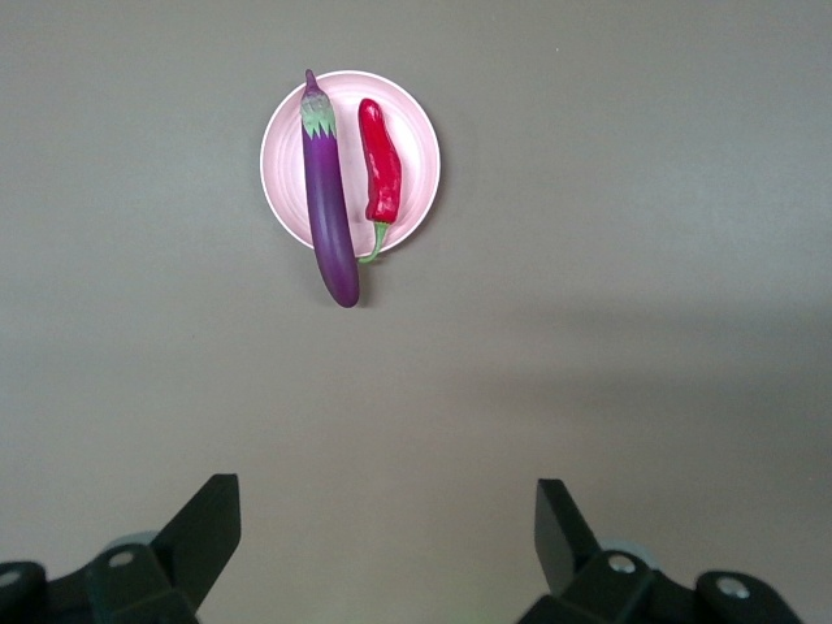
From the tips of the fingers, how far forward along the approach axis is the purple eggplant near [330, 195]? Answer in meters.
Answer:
0.375
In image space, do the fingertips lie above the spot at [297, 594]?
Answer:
yes
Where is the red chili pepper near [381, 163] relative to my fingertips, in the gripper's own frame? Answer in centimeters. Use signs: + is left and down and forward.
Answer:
(3.2, -19.4, 39.4)
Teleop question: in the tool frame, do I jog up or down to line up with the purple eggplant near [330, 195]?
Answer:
up
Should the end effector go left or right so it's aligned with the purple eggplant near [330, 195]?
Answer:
left
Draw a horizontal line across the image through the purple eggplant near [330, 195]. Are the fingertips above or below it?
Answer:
below
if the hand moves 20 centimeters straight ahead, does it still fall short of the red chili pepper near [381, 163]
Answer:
yes
